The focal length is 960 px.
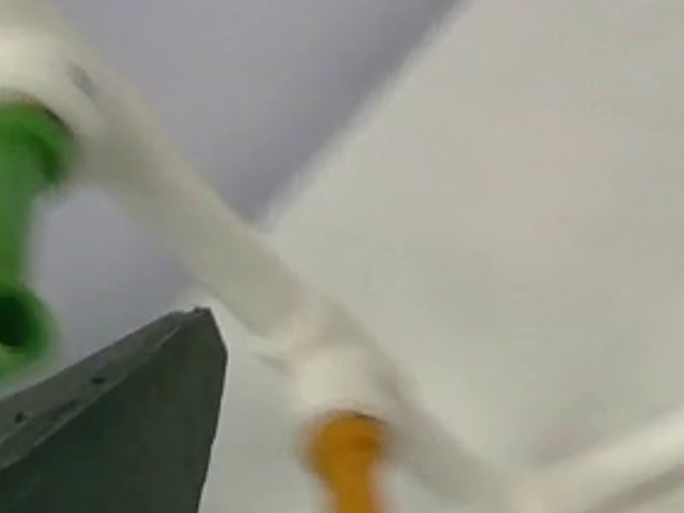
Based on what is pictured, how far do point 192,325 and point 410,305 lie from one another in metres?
0.484

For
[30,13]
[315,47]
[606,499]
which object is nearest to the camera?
[30,13]

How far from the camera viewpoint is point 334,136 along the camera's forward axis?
35.63 inches

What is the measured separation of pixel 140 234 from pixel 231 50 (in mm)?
174

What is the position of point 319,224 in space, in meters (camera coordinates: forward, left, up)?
(0.767, 0.015, 0.025)

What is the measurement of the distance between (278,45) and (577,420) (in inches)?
19.90

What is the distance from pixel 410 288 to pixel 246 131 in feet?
0.956

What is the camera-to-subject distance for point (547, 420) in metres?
0.482

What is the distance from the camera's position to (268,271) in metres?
0.339

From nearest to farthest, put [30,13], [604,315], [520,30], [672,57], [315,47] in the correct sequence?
[30,13] → [604,315] → [672,57] → [520,30] → [315,47]

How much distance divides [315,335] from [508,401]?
196 mm

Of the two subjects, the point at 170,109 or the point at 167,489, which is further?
the point at 170,109

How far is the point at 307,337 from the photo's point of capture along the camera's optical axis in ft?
1.135

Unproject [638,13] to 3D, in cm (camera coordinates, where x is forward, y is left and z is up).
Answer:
(69.8, -22.5, 18.5)

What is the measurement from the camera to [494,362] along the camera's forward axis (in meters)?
0.536

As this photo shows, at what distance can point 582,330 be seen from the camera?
51.0 cm

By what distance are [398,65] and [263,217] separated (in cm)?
20.1

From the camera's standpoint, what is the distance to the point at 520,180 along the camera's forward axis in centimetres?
64.0

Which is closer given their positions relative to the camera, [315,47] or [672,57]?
[672,57]

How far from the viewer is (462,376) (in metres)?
0.544

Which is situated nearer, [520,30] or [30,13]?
[30,13]

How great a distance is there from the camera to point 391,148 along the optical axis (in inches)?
30.78

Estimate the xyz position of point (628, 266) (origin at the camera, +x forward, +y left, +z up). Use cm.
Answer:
(52.1, -16.1, -0.6)
